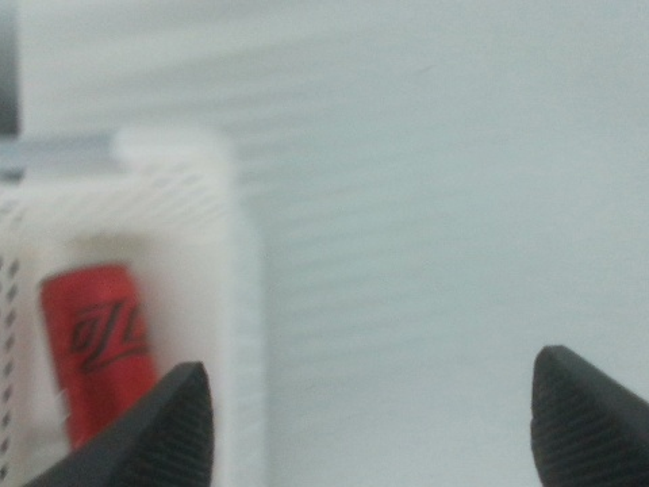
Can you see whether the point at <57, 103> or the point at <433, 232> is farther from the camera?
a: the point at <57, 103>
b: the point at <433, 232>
a
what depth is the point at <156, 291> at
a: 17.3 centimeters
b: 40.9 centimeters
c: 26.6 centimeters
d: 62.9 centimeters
b
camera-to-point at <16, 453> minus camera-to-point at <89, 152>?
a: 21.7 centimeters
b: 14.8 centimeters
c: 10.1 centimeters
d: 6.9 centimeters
c
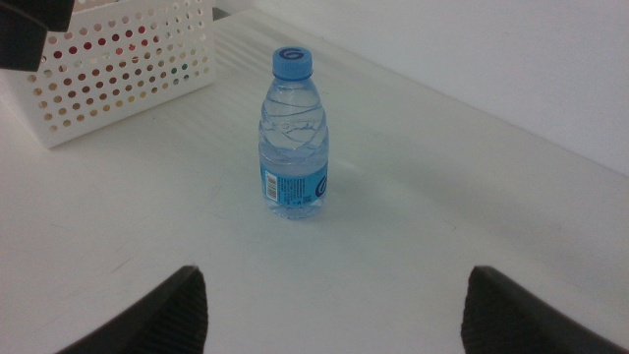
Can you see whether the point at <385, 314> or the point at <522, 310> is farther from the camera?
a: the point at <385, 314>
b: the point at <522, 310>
a
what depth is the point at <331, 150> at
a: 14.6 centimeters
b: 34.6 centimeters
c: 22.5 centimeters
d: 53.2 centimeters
d
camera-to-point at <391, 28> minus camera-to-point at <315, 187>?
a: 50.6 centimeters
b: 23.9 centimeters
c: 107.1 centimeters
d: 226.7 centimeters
b
